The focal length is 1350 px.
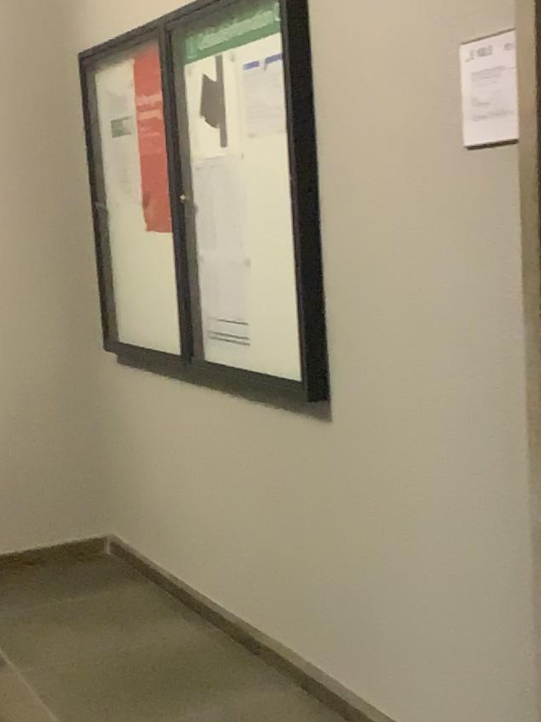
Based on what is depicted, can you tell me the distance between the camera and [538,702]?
8.96 ft

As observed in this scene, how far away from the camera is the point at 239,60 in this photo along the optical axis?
397 centimetres

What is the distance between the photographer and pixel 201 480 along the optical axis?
4630 mm

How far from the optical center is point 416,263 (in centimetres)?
310

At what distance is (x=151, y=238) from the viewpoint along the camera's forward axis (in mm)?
4844

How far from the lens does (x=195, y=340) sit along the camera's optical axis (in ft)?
14.8

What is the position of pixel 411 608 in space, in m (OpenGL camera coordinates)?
(0.34, -0.60, -3.27)

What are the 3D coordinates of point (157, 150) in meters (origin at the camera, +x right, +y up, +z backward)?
(-0.39, 0.72, -4.71)

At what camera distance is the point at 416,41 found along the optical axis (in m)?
3.00

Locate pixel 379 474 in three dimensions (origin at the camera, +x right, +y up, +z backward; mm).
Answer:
(273, -284, -3371)

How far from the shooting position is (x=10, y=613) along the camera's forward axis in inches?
192

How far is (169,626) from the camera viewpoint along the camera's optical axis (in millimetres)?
4606
